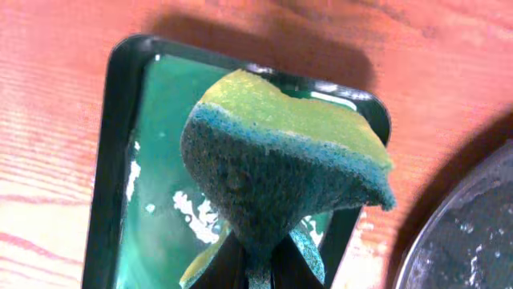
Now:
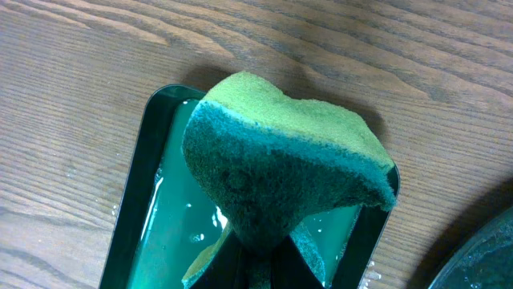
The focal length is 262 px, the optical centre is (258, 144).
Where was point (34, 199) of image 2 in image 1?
[3, 178]
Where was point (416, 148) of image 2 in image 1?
[407, 92]
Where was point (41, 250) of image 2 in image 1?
[21, 230]
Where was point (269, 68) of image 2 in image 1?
[245, 13]
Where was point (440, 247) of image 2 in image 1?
[431, 193]
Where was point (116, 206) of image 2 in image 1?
[94, 179]
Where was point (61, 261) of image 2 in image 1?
[44, 239]
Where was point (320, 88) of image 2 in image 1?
[302, 33]
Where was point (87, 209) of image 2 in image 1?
[64, 184]
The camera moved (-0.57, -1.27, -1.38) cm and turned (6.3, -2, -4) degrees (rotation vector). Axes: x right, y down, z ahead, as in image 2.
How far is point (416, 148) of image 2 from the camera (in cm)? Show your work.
Match in image 1: (407, 92)
Lens distortion: small
With the camera's turn undone = (407, 92) rotated by (-6.3, 2, 4) degrees = (420, 131)
Shift in y = 131 − 148 = -17 px
Pixels from centre = 131 − 144 = -13 px
Depth = (focal length × move down − pixels from centre × move ahead) ÷ shift = (262 × (-1.27) − (-13) × (-1.38)) ÷ (-17) = (-332.74 − 17.94) ÷ (-17) = -350.68 ÷ (-17) = 20.6 cm
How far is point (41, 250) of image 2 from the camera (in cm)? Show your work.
Match in image 1: (21, 230)
Lens distortion: small
With the camera's turn undone = (21, 230) rotated by (-6.3, 2, 4) degrees = (22, 243)
Shift in x = 22 − 41 = -19 px
Pixels from centre = 22 − 258 = -236 px
Depth = (focal length × move right − pixels from centre × move ahead) ÷ shift = (262 × (-0.57) − (-236) × (-1.38)) ÷ (-19) = (-149.34 − 325.68) ÷ (-19) = -475.02 ÷ (-19) = 25.0 cm
